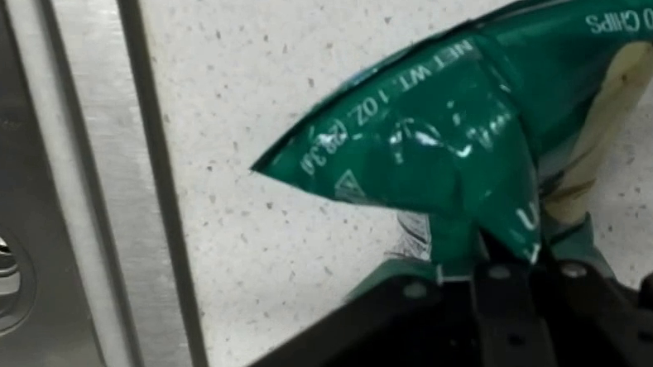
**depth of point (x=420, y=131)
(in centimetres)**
12.7 cm.

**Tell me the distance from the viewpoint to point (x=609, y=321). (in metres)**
0.097 m.

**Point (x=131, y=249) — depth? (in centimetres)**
26.0 cm.

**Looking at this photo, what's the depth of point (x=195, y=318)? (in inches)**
10.7 in.

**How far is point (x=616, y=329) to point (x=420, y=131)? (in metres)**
0.055 m.

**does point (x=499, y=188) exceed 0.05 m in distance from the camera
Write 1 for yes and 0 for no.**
1

